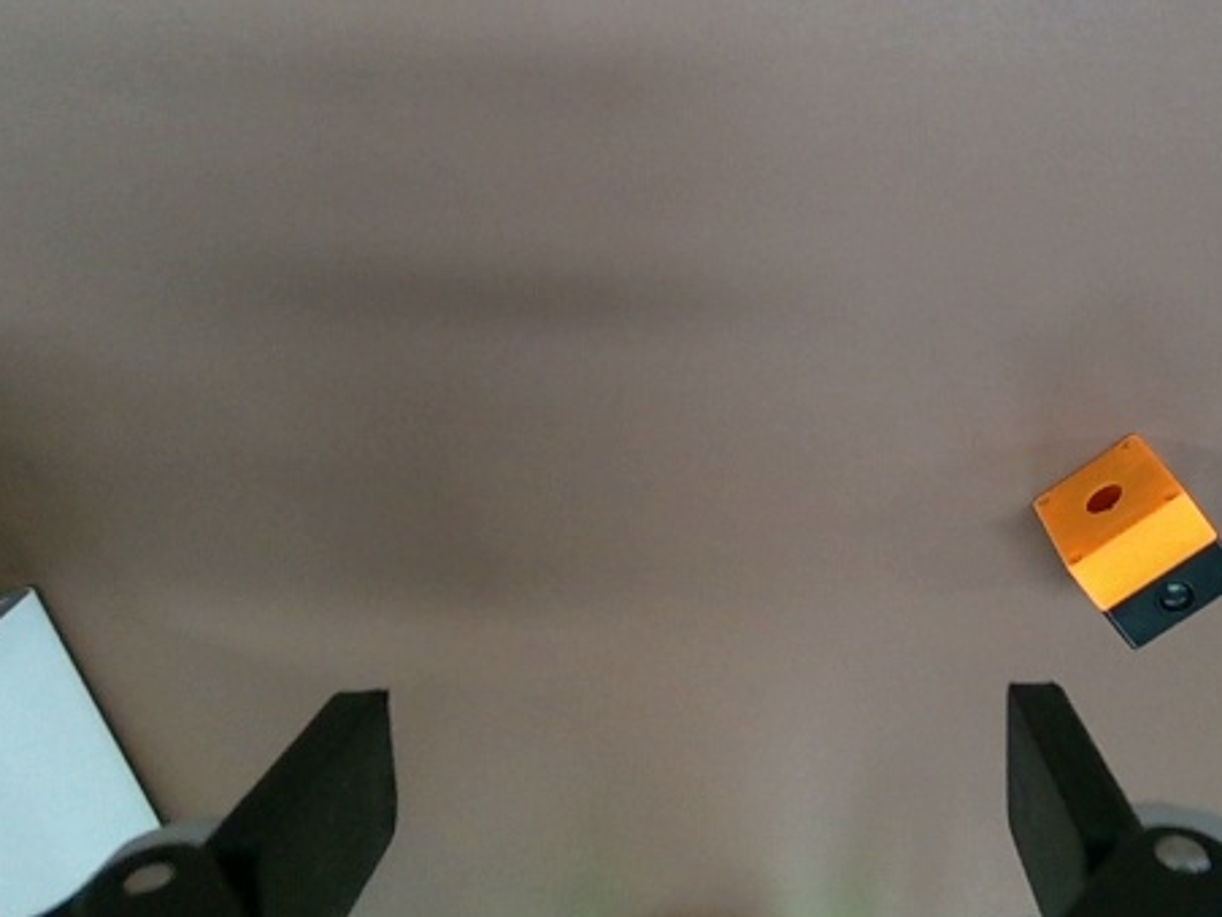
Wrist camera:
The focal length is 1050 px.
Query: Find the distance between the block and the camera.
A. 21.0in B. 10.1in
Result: A.
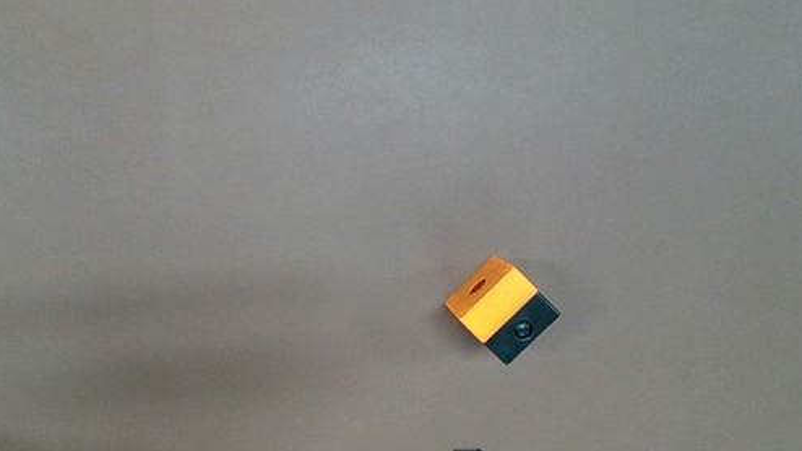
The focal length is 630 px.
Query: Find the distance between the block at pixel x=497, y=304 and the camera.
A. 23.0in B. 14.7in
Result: A.
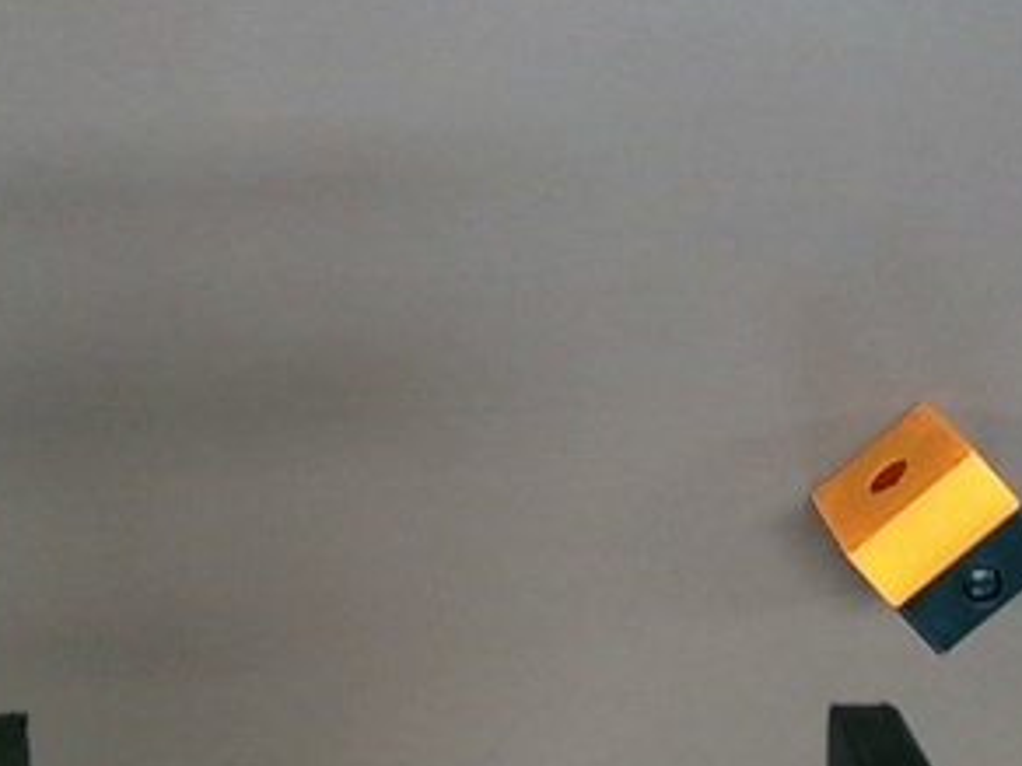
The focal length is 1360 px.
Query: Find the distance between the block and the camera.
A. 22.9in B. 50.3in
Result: A.
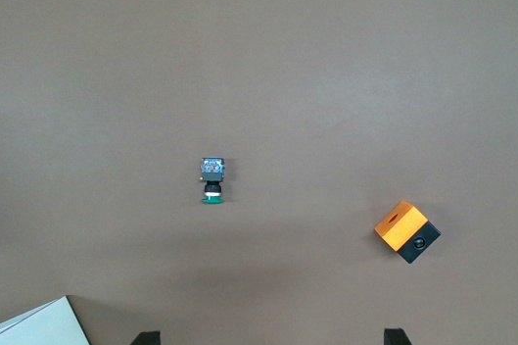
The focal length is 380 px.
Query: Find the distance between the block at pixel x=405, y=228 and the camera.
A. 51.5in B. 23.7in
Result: B.
